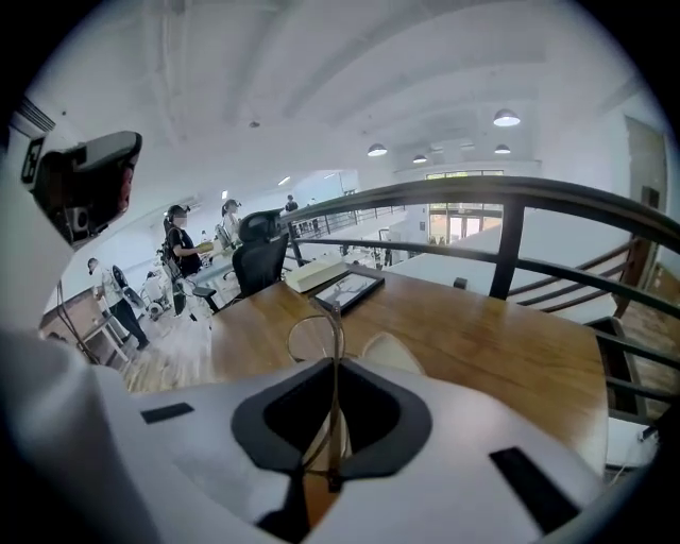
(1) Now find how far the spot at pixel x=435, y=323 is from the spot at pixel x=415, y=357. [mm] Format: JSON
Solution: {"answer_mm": 93}
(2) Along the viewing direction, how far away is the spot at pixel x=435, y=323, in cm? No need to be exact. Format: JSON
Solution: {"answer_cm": 29}
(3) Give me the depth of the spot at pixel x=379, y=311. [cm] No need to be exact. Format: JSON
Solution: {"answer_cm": 37}
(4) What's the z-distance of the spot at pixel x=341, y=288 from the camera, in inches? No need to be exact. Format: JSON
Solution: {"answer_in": 19}
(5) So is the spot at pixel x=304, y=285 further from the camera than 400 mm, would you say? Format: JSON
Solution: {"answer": true}
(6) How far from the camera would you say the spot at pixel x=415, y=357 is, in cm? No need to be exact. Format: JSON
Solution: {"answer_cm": 24}
